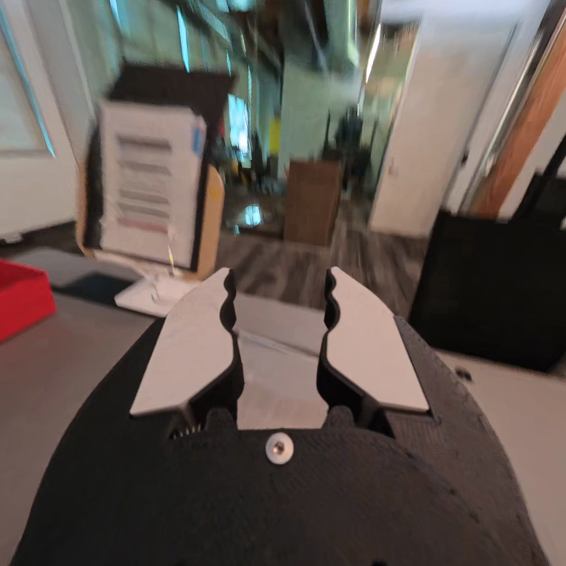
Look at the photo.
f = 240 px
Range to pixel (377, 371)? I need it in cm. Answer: 7.1 cm
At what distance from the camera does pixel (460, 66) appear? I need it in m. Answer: 2.813 m
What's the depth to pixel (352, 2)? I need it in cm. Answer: 339.4 cm
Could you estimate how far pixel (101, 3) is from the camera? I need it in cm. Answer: 291.6 cm
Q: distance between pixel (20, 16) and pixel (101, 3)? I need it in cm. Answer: 121.3 cm
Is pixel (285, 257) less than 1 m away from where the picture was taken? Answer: no
